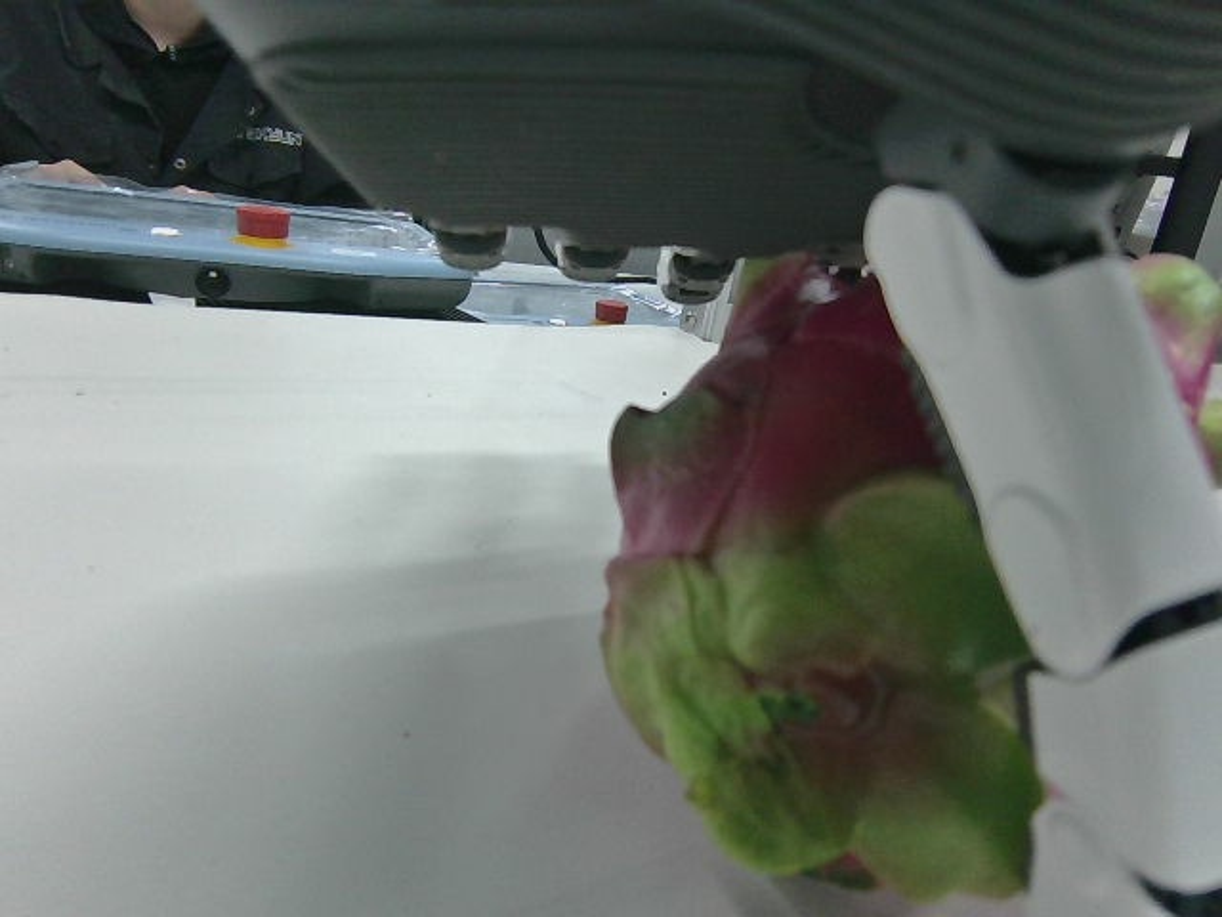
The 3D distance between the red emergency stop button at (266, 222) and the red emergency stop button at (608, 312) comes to 327 millimeters.
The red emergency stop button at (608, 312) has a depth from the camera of 758 millimeters.
